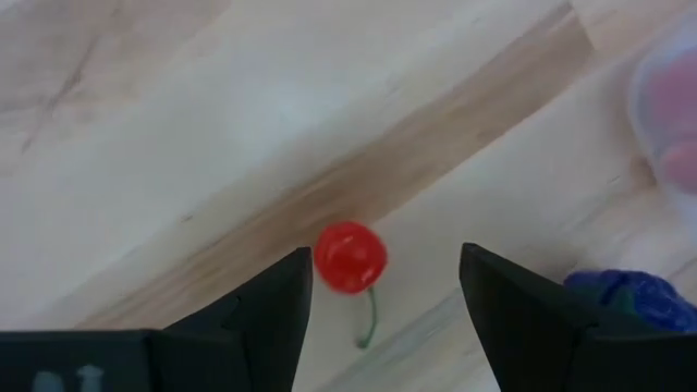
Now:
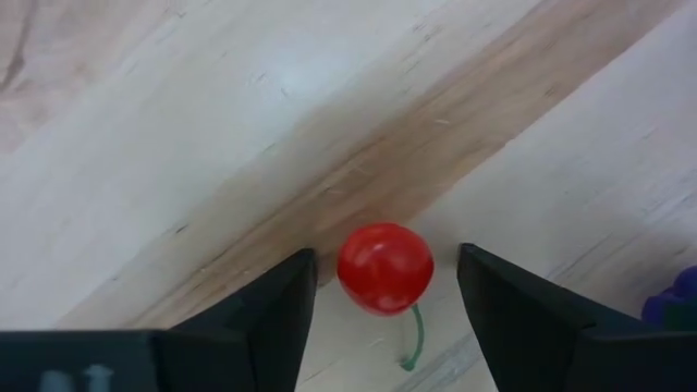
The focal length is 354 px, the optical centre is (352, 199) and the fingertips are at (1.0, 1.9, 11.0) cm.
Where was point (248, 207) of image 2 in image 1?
[246, 204]
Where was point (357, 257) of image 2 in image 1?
[329, 248]
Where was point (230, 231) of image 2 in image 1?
[229, 222]
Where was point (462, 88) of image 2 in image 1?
[419, 126]
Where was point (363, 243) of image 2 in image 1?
[333, 237]
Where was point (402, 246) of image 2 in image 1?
[364, 241]
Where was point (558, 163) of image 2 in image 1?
[488, 188]
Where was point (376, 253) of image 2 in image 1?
[343, 246]
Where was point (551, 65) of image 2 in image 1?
[483, 117]
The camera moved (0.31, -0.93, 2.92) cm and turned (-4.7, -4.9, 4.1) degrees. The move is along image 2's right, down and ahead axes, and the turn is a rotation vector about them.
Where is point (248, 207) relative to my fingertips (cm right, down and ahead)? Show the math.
In image 1: (246, 204)
Lens distortion: small
Corrected for the turn = (246, 204) rotated by (4.7, 4.9, -4.1) degrees = (278, 181)
Parallax in x = 278 - 248 = 30 px
Pixels from centre = 278 - 352 = -74 px
Depth = (focal length * move right - pixels from centre * move ahead) / parallax = (354 * 0.31 - (-74) * 2.92) / 30 = (109.74 - (-216.08)) / 30 = 325.82 / 30 = 10.9 cm
Right of the camera = (x - centre x) * depth / focal length = (248 - 352) * 10.9 / 354 = -3.2 cm
Down from the camera = (y - centre y) * depth / focal length = (207 - 199) * 10.9 / 354 = 0.2 cm
Offset = (right, down, depth) - fingertips = (-3.2, 0.2, 10.9) - (1.0, 1.9, 11.0) = (-4.2, -1.7, -0.1) cm
If I closed now, would that point be between the fingertips? maybe
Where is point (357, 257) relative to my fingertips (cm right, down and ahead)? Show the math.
In image 1: (329, 248)
Lens distortion: small
Corrected for the turn = (329, 248) rotated by (4.7, 4.9, -4.1) degrees = (362, 219)
Parallax in y = 219 - 257 = -38 px
Pixels from centre = 219 - 199 = 20 px
Depth = (focal length * move down - pixels from centre * move ahead) / parallax = (354 * (-0.93) - 20 * 2.92) / (-38) = (-329.22 - 58.4) / (-38) = -387.62 / (-38) = 10.2 cm
Right of the camera = (x - centre x) * depth / focal length = (357 - 352) * 10.2 / 354 = 0.1 cm
Down from the camera = (y - centre y) * depth / focal length = (257 - 199) * 10.2 / 354 = 1.7 cm
Offset = (right, down, depth) - fingertips = (0.1, 1.7, 10.2) - (1.0, 1.9, 11.0) = (-0.9, -0.2, -0.8) cm
If I closed now, would that point be between the fingertips? yes
